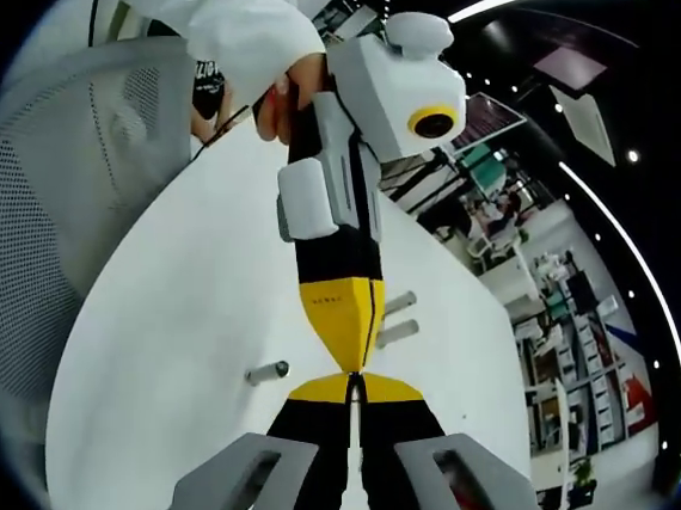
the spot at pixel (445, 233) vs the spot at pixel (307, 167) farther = spot at pixel (445, 233)
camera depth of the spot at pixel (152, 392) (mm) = 140
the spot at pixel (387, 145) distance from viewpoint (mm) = 141
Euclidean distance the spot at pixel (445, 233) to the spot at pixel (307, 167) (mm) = 2711
